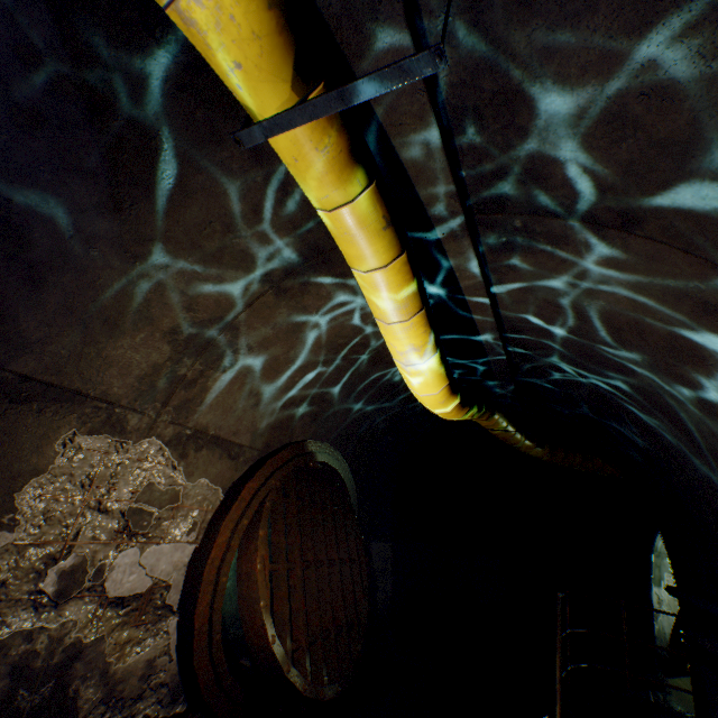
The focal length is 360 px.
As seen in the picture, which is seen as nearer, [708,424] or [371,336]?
[708,424]

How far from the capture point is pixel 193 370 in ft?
10.8

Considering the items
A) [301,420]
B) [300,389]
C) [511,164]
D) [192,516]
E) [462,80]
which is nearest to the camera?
[462,80]

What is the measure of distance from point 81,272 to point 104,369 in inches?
29.7

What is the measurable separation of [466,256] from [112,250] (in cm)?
251

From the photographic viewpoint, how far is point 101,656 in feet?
9.42

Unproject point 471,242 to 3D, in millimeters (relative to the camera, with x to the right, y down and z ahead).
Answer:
(814, -838, 2592)

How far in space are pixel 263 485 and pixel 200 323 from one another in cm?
199

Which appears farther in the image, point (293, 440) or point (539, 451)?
point (539, 451)

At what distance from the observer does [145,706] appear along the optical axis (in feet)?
10.4

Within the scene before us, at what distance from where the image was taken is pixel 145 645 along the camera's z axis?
317cm

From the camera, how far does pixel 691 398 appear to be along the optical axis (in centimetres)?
260

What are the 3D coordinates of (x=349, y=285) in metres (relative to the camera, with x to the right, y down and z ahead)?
(-0.09, -0.70, 3.42)

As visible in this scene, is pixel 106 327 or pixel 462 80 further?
pixel 106 327

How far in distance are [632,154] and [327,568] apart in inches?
194

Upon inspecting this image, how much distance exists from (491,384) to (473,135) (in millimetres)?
3635

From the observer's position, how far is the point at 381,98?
1796 mm

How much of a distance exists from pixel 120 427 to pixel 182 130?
2269 millimetres

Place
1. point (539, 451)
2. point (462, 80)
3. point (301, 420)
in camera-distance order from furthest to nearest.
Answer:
point (539, 451) > point (301, 420) > point (462, 80)

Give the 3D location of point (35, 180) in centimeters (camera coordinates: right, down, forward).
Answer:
(-188, -104, 209)

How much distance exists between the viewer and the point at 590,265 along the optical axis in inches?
93.0

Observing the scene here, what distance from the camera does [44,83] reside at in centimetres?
186

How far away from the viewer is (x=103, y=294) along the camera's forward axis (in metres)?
2.55
